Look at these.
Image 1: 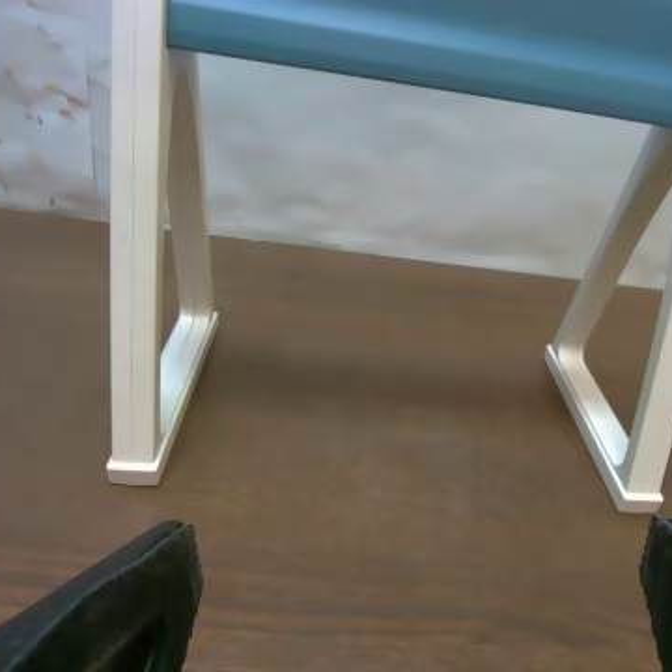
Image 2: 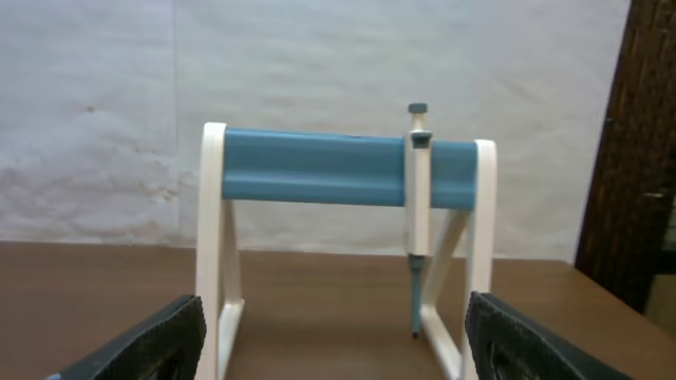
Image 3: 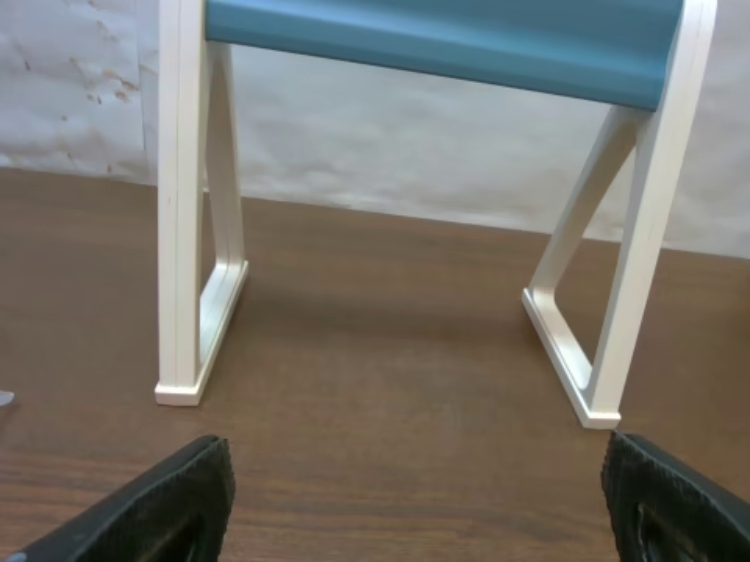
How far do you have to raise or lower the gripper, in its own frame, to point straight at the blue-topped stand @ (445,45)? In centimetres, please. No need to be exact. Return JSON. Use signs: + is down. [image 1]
{"down_cm": -6}
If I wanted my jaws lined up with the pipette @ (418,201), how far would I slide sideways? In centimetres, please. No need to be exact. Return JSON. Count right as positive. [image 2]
{"right_cm": 8}
